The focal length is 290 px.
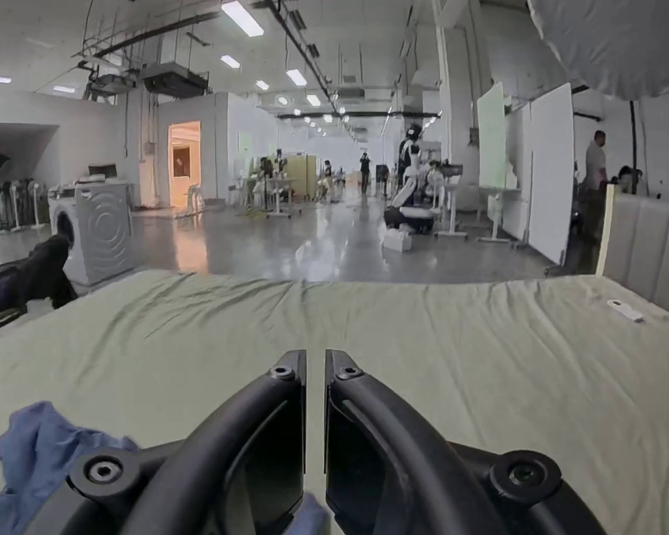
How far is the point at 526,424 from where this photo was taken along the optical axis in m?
0.38

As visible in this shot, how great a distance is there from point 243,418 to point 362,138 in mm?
7396

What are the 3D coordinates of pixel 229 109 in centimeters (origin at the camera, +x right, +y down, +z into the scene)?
(-253.1, -375.8, 603.2)

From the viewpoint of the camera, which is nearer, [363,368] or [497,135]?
[363,368]

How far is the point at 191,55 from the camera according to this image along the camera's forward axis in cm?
522.8

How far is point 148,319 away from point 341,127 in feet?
22.65

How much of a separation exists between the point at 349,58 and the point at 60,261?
8.06 metres

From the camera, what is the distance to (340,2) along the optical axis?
4.54 metres

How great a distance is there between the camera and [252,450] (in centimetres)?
6.6

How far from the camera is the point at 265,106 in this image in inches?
267.25

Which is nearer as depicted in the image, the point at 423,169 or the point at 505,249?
the point at 505,249

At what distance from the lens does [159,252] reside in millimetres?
3218

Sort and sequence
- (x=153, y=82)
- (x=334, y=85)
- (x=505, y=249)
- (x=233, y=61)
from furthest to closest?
(x=334, y=85), (x=233, y=61), (x=153, y=82), (x=505, y=249)

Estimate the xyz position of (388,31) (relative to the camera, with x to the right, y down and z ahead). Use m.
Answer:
(1.399, -5.468, 5.291)

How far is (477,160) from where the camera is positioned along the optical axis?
5.08 meters

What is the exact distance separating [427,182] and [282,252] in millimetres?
2312

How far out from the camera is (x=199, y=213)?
5871 millimetres

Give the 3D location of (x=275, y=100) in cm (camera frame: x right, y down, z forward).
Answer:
(-151.9, -434.4, 669.2)

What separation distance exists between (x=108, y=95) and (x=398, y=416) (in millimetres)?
8527

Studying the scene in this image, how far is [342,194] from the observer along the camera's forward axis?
22.442ft

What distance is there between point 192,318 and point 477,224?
191.38 inches

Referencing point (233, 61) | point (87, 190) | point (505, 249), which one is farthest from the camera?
point (233, 61)

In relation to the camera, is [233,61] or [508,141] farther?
[233,61]
